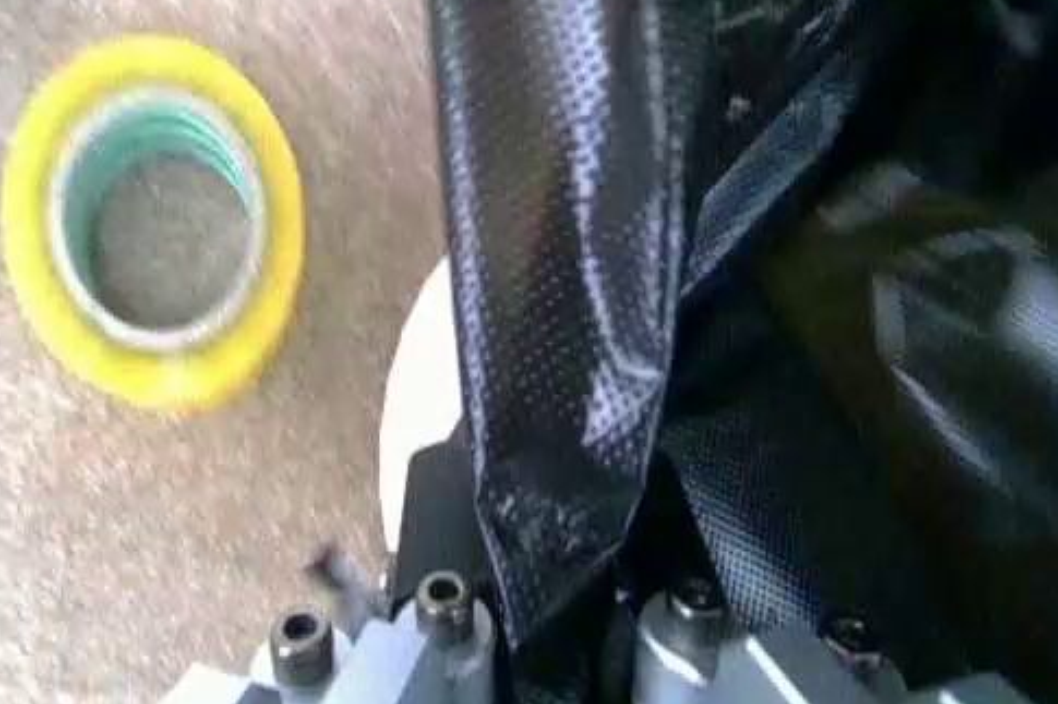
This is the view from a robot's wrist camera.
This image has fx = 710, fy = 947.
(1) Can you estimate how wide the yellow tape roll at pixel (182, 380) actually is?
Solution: roughly 12.6 cm
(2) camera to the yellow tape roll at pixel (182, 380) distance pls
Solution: roughly 32.0 cm
